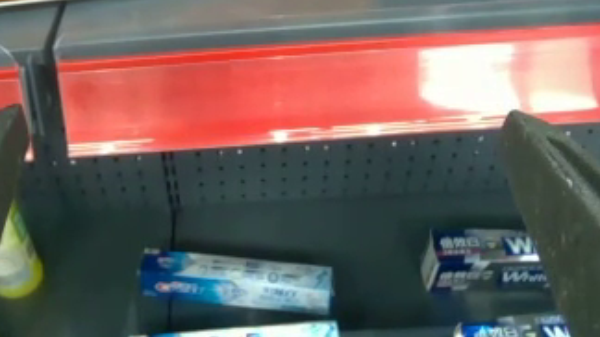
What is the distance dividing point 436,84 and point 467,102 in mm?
17

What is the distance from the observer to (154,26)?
26.3cm

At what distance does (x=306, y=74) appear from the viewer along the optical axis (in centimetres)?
26.2

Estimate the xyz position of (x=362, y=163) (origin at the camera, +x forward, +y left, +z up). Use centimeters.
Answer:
(72.2, -6.9, 0.6)

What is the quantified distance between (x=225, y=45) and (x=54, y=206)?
1.724 ft

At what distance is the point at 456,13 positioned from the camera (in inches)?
10.38

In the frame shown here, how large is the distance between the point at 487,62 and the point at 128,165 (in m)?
0.501

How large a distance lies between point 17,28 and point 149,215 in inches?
17.43

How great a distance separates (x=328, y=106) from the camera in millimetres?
269

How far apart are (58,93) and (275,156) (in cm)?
45.2

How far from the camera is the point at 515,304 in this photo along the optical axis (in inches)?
24.93

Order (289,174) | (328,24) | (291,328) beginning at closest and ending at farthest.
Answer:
1. (328,24)
2. (291,328)
3. (289,174)

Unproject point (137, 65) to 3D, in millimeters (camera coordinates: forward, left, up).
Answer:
(255, 71, 45)

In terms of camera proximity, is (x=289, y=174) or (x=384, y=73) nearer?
(x=384, y=73)

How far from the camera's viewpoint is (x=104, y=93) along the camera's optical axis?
25.8cm

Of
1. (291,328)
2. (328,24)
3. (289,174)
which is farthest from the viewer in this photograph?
(289,174)

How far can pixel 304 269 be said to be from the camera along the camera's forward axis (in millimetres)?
614

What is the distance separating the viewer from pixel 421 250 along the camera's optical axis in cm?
68.2

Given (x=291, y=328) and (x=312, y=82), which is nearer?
(x=312, y=82)

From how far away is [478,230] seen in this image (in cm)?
63.8

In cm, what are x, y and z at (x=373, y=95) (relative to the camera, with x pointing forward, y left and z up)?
(26.9, -3.1, 3.2)

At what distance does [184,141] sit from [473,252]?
1.396 feet
